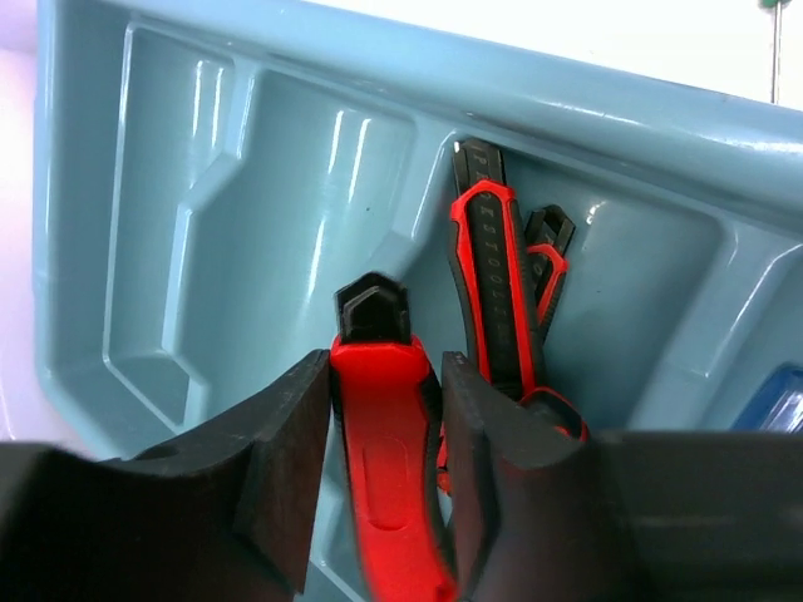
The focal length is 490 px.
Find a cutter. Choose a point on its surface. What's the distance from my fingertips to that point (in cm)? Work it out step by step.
Where the fingertips would meet: pixel (385, 361), depth: about 14.9 cm
Cutter: pixel (383, 427), depth: about 13.6 cm
Ahead = object depth - fingertip depth = 13.6 - 14.9 = -1.3 cm
Right of the fingertips: about 0.0 cm
Down from the fingertips: about 1.7 cm
Distance = sqrt(ahead^2 + right^2 + down^2) = sqrt((-1.3)^2 + 0.0^2 + 1.7^2) = 2.1 cm
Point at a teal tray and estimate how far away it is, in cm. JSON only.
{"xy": [251, 164], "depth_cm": 26.4}
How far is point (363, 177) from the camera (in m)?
0.274
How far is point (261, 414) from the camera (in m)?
0.093
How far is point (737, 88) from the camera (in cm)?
18.2
